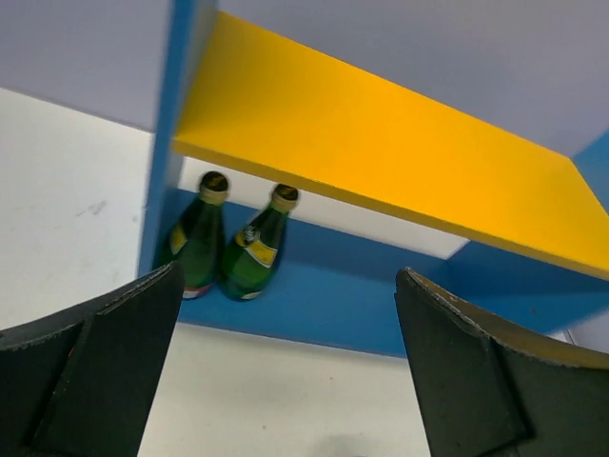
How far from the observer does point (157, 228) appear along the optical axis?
0.306 metres

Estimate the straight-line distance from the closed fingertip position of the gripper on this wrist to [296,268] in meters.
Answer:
0.398

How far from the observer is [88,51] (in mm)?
502

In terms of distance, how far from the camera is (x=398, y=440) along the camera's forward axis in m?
0.464

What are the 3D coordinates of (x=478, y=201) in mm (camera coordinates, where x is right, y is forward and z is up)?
(160, 338, 27)

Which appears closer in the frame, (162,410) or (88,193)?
(162,410)

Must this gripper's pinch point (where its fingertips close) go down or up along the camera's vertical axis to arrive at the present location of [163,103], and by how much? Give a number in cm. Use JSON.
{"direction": "up", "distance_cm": 9.1}

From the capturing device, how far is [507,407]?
0.069 m

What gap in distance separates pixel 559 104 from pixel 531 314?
0.335 metres

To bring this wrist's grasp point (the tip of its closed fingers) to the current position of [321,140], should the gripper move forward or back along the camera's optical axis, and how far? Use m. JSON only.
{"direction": "forward", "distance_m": 0.148}

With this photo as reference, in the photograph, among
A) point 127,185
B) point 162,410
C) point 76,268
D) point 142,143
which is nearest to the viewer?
point 162,410

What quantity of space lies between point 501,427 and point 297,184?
216 mm

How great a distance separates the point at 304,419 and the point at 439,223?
11.21 inches

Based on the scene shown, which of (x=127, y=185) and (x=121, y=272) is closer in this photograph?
(x=121, y=272)

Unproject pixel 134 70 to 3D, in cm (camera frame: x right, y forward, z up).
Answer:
(-23.9, 52.4, 22.7)

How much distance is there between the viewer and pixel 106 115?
0.579m

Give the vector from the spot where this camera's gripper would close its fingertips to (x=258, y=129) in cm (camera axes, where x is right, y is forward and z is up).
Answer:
(-2.7, 12.6, 9.3)

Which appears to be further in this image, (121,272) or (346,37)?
(346,37)

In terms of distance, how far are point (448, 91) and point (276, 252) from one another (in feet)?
1.236

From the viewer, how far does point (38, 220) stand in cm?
44.8

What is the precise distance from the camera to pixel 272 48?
1.166 ft

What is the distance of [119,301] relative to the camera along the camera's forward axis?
3.99 inches

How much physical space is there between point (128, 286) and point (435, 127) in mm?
360

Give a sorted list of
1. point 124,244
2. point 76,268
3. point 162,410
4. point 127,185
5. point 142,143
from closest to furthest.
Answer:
point 162,410 < point 76,268 < point 124,244 < point 127,185 < point 142,143

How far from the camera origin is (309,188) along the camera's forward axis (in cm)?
27.4

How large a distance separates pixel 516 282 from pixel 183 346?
0.464 metres

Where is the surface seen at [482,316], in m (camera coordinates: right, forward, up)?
(0.046, 0.095, -0.022)
